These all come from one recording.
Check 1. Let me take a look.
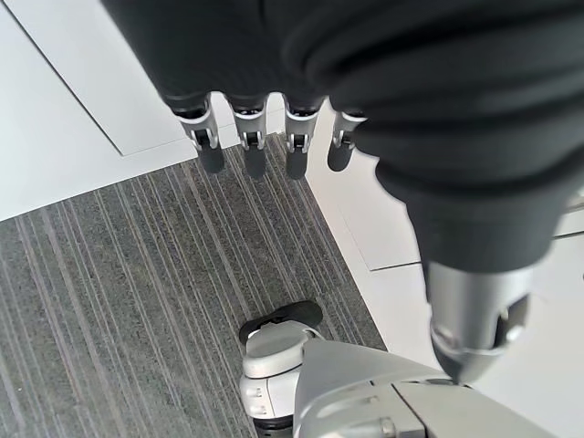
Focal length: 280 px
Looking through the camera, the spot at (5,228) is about 61.1 cm away.
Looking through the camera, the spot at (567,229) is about 23.2 cm away.
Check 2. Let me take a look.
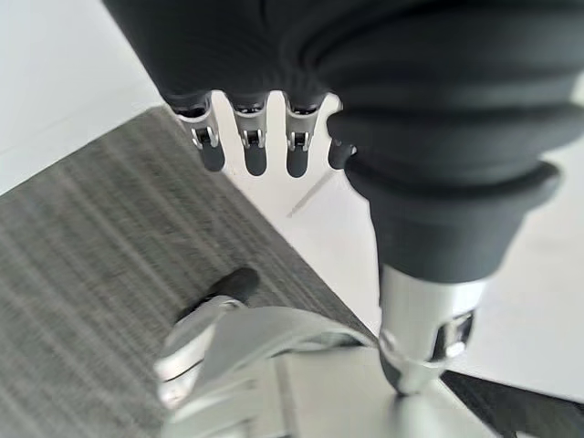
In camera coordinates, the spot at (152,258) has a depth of 60.3 cm.
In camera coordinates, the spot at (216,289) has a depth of 58.4 cm.
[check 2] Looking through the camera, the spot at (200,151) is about 16.5 cm away.
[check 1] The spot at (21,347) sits 56.4 cm from the camera.
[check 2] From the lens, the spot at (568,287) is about 24.4 cm away.
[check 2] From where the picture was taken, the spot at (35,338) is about 52.3 cm away.
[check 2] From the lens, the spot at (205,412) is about 10.7 cm away.
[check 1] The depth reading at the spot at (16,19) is 27.7 cm.
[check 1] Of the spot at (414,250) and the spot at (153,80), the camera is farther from the spot at (414,250).
